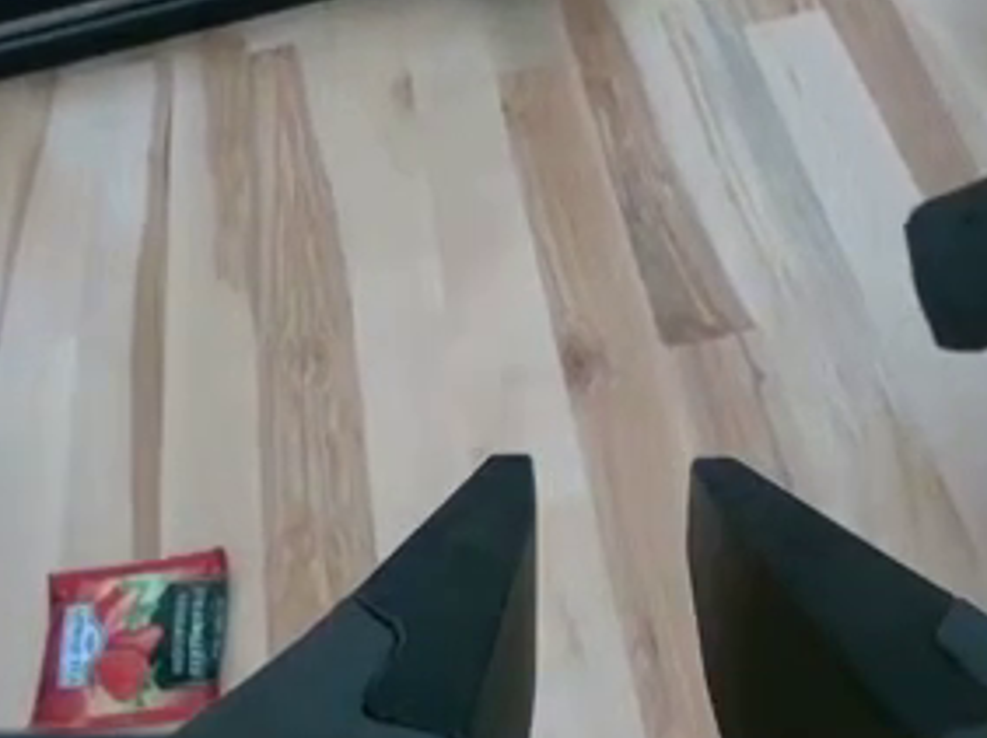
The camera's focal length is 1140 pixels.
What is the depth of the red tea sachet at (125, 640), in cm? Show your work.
Real span ≈ 6.9 cm
Opposite edges: (50, 640), (222, 640)
Span in the image = 222 - 50 = 172 px
Distance = focal length · real span / span in the image = 1140 · 6.9 / 172 = 45.7 cm
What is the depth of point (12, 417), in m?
0.517
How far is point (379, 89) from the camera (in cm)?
60.9
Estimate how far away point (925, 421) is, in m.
0.445
